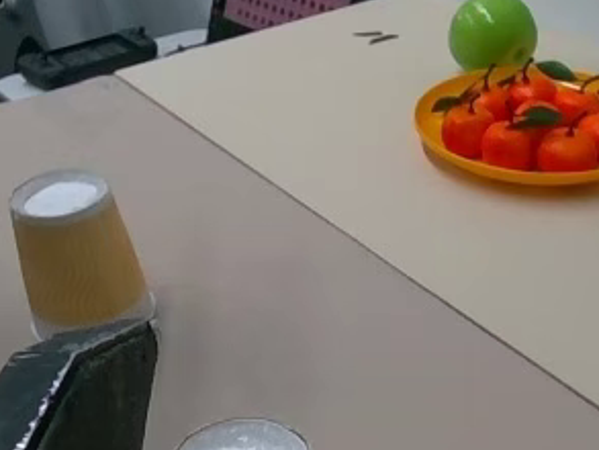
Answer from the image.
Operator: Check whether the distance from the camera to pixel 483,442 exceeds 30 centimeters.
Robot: yes
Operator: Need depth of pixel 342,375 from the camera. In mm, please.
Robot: 424 millimeters
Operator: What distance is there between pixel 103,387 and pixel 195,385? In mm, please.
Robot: 349 millimeters
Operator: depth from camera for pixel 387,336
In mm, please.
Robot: 450 millimeters
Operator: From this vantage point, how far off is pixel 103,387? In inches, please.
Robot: 3 inches
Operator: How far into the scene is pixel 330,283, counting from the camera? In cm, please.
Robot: 50 centimeters
